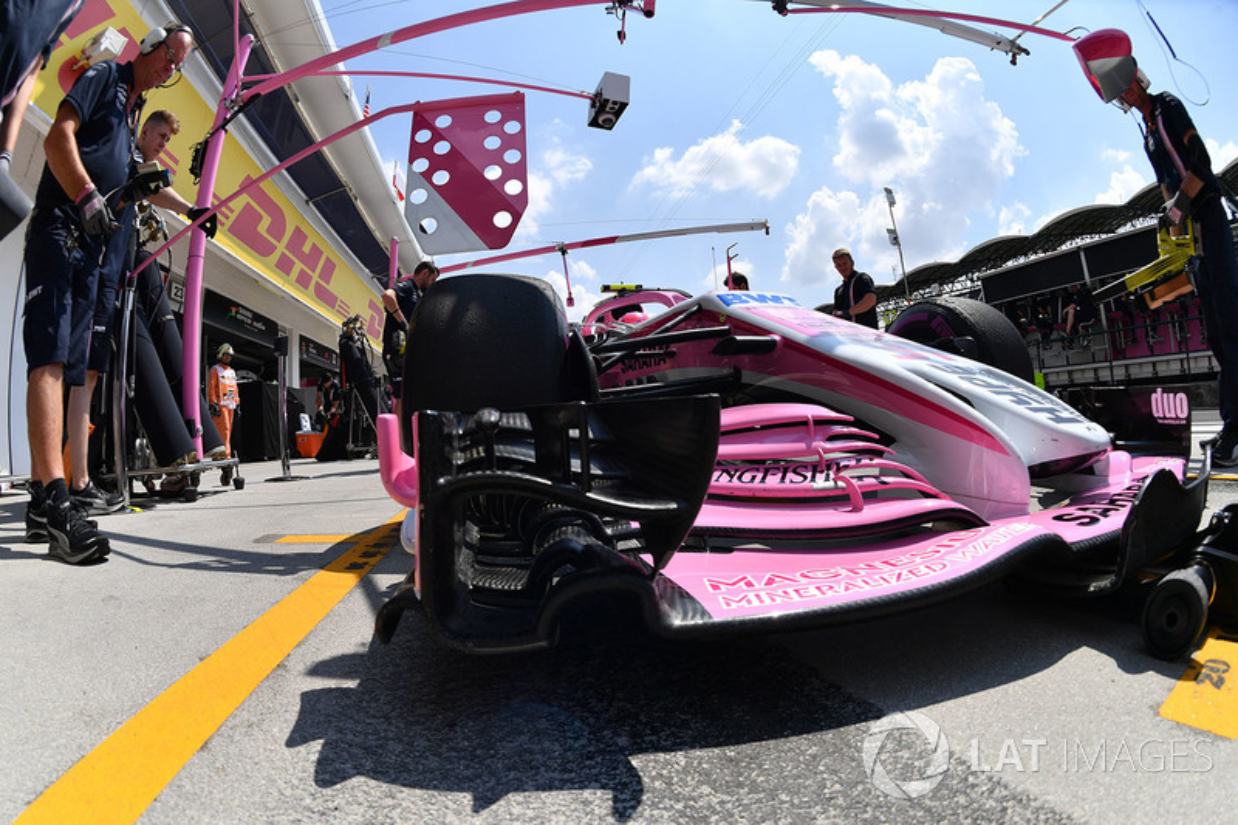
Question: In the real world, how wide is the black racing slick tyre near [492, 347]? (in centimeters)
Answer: 29.4 centimeters

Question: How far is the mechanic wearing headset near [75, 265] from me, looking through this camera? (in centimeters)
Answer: 249.5 centimeters

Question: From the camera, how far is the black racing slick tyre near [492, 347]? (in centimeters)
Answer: 171.5 centimeters

